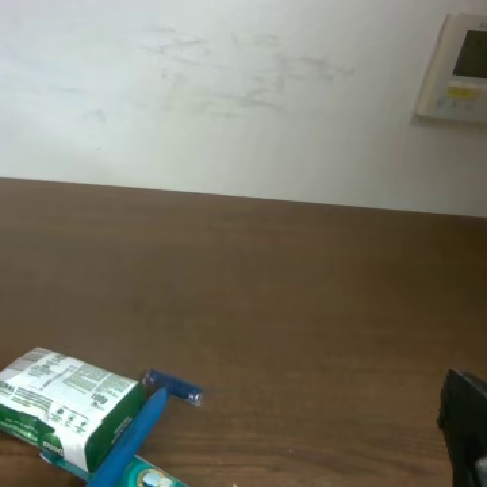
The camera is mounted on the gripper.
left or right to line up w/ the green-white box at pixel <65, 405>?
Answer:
Left.
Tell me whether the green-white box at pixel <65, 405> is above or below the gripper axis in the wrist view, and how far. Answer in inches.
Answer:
Down 4.6 in.
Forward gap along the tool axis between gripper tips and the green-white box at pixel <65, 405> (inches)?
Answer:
~4.5 in.
